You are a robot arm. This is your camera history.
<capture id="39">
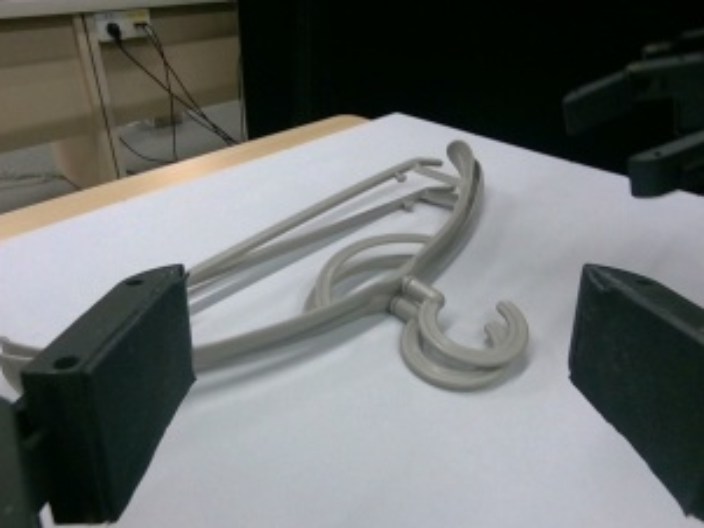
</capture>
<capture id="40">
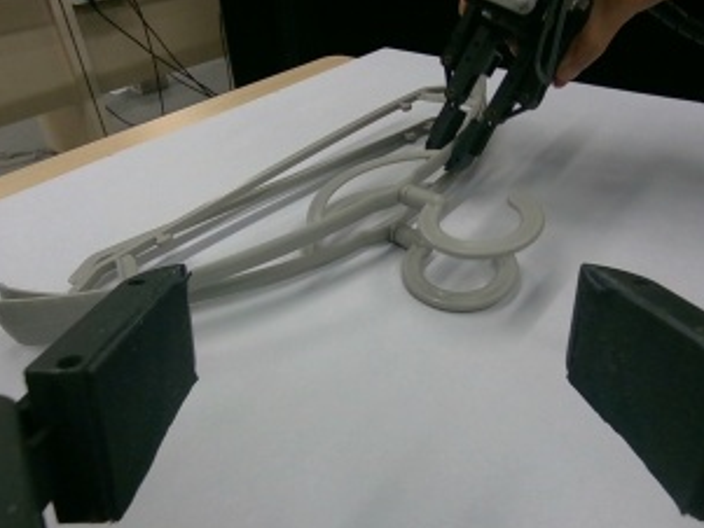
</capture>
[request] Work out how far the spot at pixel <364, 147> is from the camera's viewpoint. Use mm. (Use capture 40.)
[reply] 417
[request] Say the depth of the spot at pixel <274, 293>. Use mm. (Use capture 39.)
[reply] 350
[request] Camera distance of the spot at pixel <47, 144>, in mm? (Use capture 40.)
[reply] 1909
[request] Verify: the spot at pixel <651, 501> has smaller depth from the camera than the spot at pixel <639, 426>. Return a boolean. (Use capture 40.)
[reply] False
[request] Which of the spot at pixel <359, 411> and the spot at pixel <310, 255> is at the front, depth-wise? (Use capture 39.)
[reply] spot at pixel <359, 411>
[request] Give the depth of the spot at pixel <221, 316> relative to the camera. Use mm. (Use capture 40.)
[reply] 277
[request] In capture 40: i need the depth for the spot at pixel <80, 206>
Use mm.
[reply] 376
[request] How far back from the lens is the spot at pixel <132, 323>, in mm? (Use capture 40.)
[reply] 76
